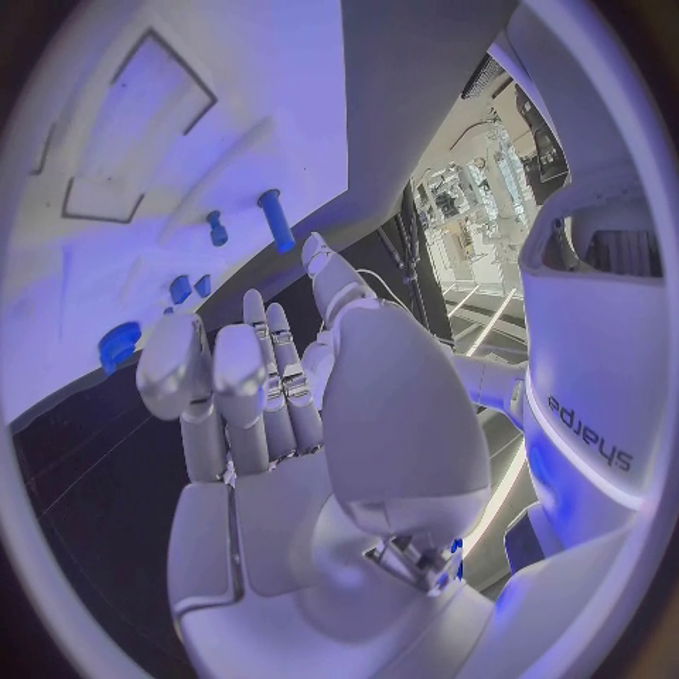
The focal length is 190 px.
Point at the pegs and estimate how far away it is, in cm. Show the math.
Position in the image: (276, 218)
Edge pixels: (266, 191), (285, 251)
Size in pixels = sqrt((285 - 266)^2 + (251 - 191)^2) = 63 px
Physical size ≈ 4.8 cm
Depth = focal length * physical size / size in pixels = 190 * 4.8 / 63 = 14.5 cm
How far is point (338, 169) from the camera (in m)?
0.176
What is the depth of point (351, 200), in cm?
27.5
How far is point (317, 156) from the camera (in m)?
0.139
